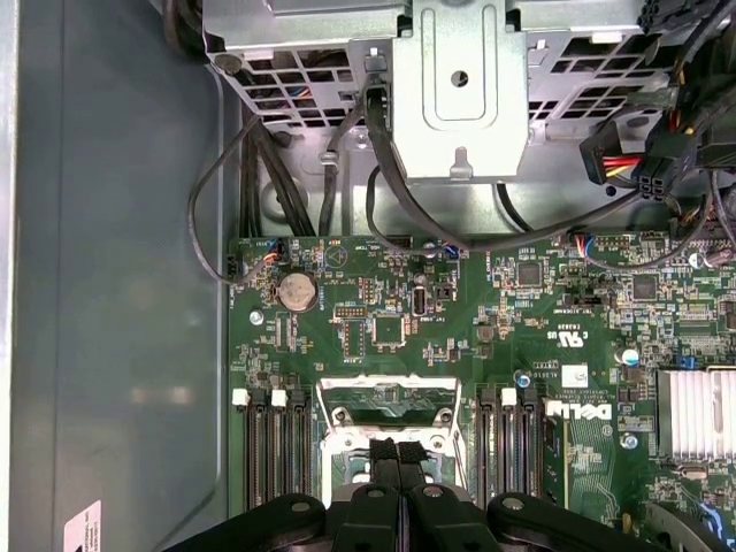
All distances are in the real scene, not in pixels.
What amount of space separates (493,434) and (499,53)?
177mm

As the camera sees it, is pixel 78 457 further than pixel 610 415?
No

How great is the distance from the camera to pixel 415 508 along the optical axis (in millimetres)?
103

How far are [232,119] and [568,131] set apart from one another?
0.621 feet

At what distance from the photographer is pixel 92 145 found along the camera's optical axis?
0.488 ft

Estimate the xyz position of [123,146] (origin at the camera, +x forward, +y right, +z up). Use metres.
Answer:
(0.166, -0.090, 0.050)

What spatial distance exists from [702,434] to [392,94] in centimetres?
21.7

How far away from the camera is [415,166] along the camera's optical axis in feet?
0.537

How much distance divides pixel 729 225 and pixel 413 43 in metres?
0.182

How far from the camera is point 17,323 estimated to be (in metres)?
0.118

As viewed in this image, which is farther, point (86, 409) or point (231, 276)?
point (231, 276)

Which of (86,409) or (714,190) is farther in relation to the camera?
(714,190)

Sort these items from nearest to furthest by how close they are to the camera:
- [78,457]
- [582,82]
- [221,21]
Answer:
1. [78,457]
2. [221,21]
3. [582,82]

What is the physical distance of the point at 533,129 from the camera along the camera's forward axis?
9.93 inches

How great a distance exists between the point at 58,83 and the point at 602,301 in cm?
23.8

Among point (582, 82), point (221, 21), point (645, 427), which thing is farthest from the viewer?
point (645, 427)

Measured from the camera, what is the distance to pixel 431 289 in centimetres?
24.2

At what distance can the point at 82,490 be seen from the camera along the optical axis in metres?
0.142

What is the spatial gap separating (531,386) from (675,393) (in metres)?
0.070

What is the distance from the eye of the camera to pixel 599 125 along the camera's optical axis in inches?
9.87

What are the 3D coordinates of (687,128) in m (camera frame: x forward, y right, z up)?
(0.153, 0.108, 0.052)

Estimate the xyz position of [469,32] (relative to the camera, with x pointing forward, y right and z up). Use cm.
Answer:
(16.3, 3.7, 9.0)

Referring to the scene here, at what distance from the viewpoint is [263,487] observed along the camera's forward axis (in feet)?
0.802
